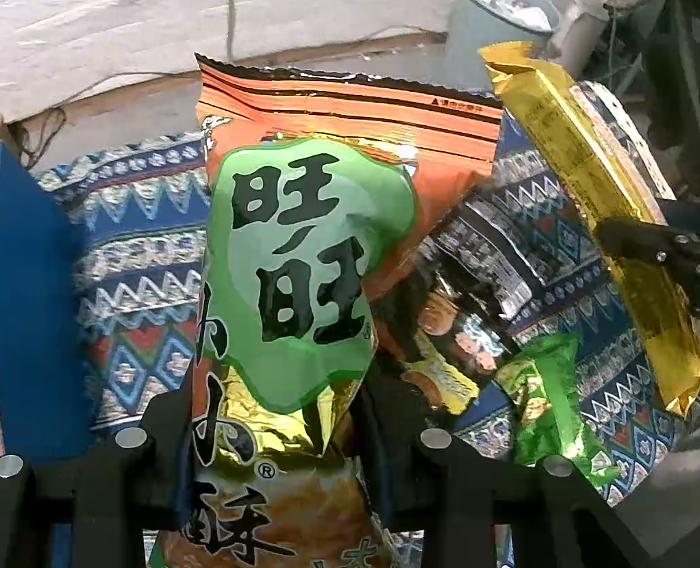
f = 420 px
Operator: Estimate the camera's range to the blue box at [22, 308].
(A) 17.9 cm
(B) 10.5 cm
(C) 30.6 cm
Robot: (A) 17.9 cm
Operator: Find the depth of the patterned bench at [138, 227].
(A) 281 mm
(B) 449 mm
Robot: (A) 281 mm
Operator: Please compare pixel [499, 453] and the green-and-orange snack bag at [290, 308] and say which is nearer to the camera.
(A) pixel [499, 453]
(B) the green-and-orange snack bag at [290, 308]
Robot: (B) the green-and-orange snack bag at [290, 308]
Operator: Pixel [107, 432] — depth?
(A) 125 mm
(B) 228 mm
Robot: (B) 228 mm
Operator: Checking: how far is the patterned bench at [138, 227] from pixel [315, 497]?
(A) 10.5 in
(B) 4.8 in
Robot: (A) 10.5 in
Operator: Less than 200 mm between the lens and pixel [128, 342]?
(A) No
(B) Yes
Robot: (A) No
